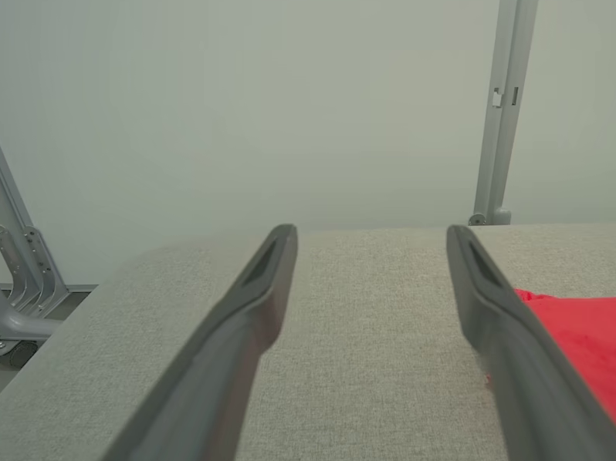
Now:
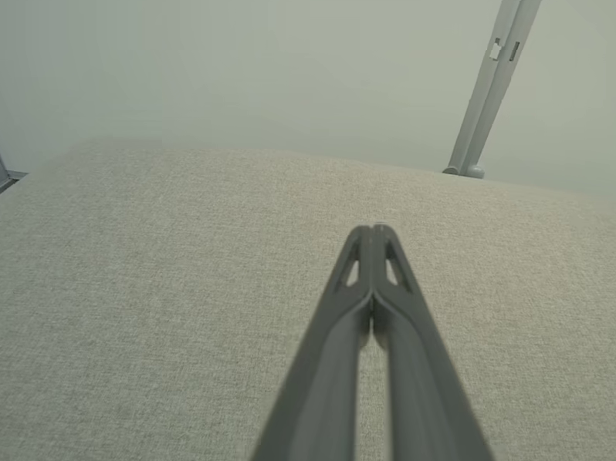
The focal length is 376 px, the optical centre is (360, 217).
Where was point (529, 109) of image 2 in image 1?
[541, 145]
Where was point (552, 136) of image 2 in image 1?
[571, 166]
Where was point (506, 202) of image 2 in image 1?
[536, 247]
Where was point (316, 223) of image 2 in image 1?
[353, 303]
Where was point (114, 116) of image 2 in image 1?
[156, 220]
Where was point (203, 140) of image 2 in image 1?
[238, 229]
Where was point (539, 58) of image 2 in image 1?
[540, 97]
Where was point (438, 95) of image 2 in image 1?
[450, 150]
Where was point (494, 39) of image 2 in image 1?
[493, 89]
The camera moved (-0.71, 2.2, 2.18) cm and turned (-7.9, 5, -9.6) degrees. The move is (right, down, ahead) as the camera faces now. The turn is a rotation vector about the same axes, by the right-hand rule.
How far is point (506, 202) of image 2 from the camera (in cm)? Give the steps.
In image 1: (536, 247)
Lens distortion: small
Without the rotation = (536, 247) rotated by (7.9, -5, 9.6) degrees = (494, 220)
Shift in y = 220 - 202 = 18 px
Pixels from centre = 220 - 217 = 3 px
Depth = (focal length × move down - pixels from centre × move ahead) / shift = (376 × 2.2 - 3 × 2.18) / 18 = (827.2 - 6.54) / 18 = 820.66 / 18 = 45.6 cm
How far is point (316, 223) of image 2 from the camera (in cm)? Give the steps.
In image 1: (353, 303)
Lens distortion: small
Without the rotation = (353, 303) rotated by (7.9, -5, 9.6) degrees = (311, 245)
Shift in y = 245 - 223 = 22 px
Pixels from centre = 245 - 217 = 28 px
Depth = (focal length × move down - pixels from centre × move ahead) / shift = (376 × 2.2 - 28 × 2.18) / 22 = (827.2 - 61.04) / 22 = 766.16 / 22 = 34.8 cm
